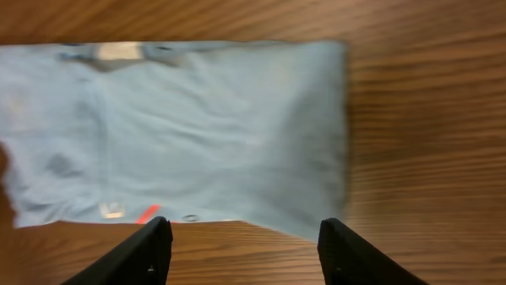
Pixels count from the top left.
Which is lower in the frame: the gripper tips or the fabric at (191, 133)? The gripper tips are lower in the frame.
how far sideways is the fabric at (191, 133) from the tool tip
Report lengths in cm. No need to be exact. Just about 5cm left.
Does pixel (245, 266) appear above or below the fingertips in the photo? Pixel (245, 266) appears below the fingertips in the photo.
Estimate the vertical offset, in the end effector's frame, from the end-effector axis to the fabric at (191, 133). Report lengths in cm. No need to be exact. It's 4cm down.
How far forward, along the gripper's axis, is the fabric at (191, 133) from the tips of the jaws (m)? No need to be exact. Approx. 0.16m.
